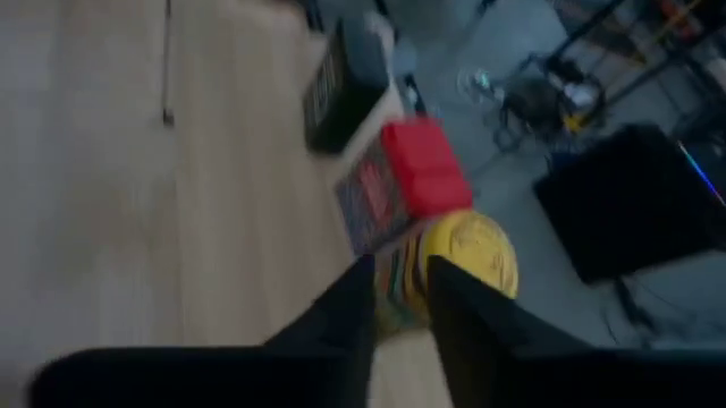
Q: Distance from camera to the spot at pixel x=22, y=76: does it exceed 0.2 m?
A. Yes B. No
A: A
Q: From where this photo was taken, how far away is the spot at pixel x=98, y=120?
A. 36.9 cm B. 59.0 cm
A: A
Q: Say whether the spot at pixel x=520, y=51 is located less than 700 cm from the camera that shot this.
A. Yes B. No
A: A
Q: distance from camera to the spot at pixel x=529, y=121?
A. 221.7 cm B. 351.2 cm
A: A
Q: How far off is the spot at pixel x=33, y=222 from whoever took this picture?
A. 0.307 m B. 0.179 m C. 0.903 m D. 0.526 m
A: A
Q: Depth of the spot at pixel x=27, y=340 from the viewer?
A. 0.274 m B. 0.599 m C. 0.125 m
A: A
